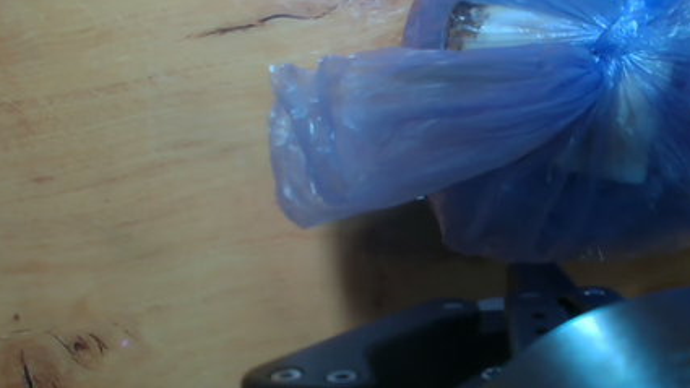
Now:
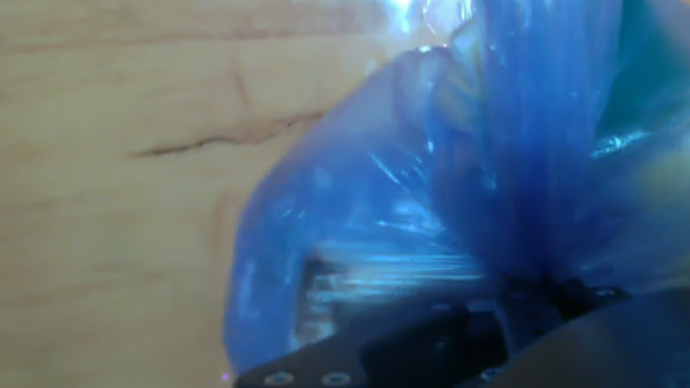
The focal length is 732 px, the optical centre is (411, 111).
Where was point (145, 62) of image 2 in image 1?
out of view
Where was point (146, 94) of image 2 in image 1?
out of view
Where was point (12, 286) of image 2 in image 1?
[89, 167]
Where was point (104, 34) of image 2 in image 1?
out of view
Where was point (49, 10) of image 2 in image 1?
out of view
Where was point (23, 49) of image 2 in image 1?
out of view
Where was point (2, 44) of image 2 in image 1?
out of view
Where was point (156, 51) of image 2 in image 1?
out of view
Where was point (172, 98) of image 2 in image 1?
out of view
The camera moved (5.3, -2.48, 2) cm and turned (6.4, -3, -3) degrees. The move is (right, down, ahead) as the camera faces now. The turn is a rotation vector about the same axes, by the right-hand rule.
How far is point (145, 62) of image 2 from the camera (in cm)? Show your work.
In image 1: out of view, so can't triangulate
Depth ≈ 38.6 cm
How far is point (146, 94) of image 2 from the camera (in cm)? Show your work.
In image 1: out of view, so can't triangulate
Depth ≈ 38.7 cm
